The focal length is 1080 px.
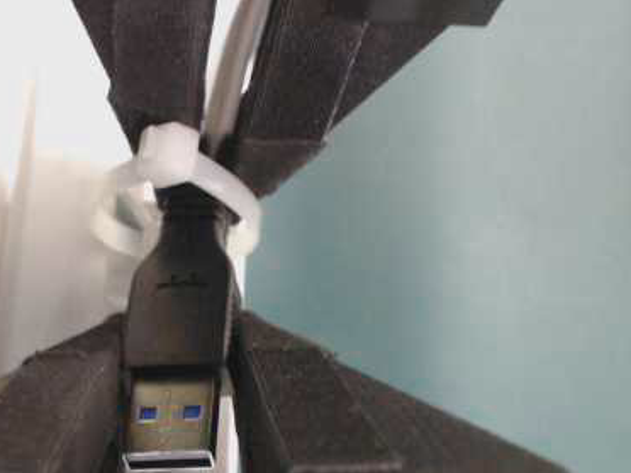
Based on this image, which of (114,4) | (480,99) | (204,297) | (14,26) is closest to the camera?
(114,4)

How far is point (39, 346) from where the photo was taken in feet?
0.62

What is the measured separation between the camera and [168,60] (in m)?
0.13

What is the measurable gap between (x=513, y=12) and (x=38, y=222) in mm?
124

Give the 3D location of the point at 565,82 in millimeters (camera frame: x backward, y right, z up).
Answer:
(-253, 56, 35)

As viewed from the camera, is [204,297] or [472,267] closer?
[204,297]

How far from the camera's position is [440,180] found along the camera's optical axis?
23.8 centimetres

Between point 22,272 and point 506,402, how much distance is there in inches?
3.88

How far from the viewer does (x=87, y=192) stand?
0.661ft

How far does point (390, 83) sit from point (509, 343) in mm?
64

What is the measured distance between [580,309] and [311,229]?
58 mm

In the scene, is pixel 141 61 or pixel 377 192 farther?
pixel 377 192

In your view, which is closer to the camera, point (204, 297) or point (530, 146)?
point (204, 297)

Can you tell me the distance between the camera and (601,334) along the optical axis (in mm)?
229

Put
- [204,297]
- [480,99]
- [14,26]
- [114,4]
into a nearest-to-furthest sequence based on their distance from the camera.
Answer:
1. [114,4]
2. [204,297]
3. [14,26]
4. [480,99]

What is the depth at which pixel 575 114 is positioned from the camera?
0.821 ft

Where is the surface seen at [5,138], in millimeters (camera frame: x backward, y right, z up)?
(-204, -59, 19)

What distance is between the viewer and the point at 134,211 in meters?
0.18

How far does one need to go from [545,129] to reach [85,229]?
10.7 centimetres

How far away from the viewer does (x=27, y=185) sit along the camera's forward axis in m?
0.20

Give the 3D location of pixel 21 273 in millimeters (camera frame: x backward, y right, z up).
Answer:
(-194, -54, -7)

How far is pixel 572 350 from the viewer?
0.23 m
